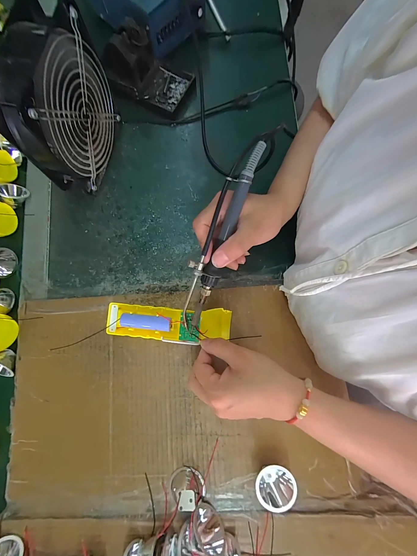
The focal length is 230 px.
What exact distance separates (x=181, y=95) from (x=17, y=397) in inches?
19.00

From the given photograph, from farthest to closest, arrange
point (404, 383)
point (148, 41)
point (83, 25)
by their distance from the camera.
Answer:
1. point (148, 41)
2. point (83, 25)
3. point (404, 383)

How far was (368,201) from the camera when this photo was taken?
190 mm

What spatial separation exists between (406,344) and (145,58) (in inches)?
17.16

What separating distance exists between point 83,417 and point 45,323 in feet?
0.442

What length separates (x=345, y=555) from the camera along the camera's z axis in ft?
0.761

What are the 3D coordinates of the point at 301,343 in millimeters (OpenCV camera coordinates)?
(119, 89, 302)

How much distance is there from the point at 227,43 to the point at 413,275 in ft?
1.390

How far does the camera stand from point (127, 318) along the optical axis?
0.273 metres

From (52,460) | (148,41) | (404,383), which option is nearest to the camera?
(404,383)

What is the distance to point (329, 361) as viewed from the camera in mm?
249

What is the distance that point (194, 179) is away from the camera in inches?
13.81

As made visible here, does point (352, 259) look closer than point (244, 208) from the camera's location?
Yes

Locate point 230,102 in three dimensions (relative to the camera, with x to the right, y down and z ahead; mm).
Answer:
(30, -262, 360)

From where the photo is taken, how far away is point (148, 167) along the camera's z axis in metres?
0.345

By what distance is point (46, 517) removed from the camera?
236 mm

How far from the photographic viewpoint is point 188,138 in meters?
0.360

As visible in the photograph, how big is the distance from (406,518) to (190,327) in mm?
301

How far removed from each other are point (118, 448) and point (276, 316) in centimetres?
26.4

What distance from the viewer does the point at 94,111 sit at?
0.279 m

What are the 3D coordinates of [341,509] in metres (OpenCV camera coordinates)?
(0.145, 0.257, 0.247)

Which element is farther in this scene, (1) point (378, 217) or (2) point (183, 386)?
(2) point (183, 386)
